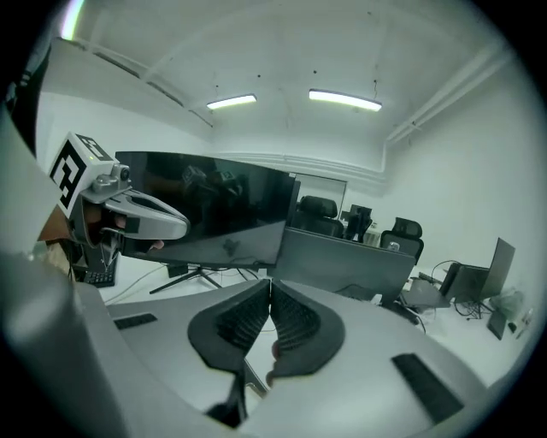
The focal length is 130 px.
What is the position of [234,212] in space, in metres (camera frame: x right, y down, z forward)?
(-0.126, -0.015, 0.395)

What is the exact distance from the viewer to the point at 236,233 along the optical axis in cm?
41.6

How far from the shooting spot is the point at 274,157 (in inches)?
121.30

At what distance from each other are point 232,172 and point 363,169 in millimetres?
3154

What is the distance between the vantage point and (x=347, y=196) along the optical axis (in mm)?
3085

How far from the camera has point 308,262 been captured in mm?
519

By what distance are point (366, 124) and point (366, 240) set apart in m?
2.85

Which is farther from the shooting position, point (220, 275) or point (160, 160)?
point (220, 275)

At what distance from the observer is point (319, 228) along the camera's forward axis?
1158 millimetres

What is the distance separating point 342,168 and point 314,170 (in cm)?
74.1

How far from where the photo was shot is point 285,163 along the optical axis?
3.20 metres

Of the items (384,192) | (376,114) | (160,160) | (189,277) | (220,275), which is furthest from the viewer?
(384,192)

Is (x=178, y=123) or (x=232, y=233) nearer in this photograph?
(x=232, y=233)

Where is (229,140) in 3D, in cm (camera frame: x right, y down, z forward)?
(-138.3, -234.4, 349.2)

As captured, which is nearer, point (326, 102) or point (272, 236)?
point (272, 236)

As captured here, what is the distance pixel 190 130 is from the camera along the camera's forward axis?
292.4 centimetres

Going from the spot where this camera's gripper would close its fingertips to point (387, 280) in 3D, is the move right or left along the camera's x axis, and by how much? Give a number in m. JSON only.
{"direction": "right", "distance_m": 0.497}

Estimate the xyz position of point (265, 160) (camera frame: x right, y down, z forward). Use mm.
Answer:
(-249, -1523, 3280)

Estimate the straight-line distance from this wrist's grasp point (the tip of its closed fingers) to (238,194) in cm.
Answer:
32.0

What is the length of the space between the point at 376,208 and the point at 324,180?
5.143 ft

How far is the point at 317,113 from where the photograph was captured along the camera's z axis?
8.233 ft

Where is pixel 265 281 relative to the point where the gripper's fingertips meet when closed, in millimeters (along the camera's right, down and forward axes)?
(-1, 2, -3)

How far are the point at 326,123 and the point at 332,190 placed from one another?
1702 mm

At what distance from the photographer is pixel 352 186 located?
3.00 metres

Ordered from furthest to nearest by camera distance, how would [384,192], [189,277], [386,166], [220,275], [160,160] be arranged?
[384,192], [386,166], [220,275], [189,277], [160,160]

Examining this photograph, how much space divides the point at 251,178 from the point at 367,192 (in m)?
3.55

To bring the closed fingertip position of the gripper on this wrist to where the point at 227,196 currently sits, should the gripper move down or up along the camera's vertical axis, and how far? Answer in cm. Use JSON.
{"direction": "up", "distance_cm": 11.6}
